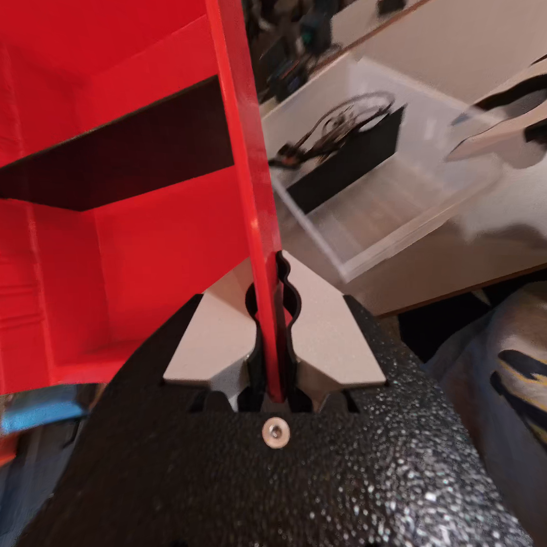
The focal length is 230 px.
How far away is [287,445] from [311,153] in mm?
428

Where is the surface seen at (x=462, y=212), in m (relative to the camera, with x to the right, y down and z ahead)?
(0.255, -0.082, 0.309)

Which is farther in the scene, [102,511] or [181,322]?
[181,322]

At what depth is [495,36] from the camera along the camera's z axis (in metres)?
0.389

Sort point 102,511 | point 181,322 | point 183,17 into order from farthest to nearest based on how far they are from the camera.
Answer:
point 183,17, point 181,322, point 102,511

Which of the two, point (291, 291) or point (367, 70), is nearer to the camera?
point (291, 291)

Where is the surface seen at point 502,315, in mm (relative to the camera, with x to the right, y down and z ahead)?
(265, 48, 265)

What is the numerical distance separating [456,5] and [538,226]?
0.501m

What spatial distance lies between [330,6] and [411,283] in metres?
0.641

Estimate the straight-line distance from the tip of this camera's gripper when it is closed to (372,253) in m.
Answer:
0.225

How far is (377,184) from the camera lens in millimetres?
373

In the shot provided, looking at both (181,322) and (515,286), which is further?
(515,286)

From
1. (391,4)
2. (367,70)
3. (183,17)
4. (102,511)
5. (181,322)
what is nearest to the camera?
(102,511)

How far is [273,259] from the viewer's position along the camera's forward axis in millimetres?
116

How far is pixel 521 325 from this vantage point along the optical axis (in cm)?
24.2

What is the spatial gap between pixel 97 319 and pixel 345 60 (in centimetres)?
55.0

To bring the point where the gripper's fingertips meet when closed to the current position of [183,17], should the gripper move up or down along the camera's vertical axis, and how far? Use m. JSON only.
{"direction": "up", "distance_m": 0.178}

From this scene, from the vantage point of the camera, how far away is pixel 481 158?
1.013 feet

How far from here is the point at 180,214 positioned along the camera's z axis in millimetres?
190

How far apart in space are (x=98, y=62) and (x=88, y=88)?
0.023m

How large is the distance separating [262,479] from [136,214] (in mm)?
214

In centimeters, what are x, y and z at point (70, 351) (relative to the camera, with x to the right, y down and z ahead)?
(-16.5, 6.3, 18.6)

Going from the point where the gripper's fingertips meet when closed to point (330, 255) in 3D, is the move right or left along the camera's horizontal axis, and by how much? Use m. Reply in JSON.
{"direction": "right", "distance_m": 0.083}

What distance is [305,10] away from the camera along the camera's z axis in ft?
6.740

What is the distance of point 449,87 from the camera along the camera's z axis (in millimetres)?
387

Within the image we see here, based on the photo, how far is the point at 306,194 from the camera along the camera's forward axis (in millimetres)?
356

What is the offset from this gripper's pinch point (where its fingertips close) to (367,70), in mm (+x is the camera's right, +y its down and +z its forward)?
(159, -327, 235)
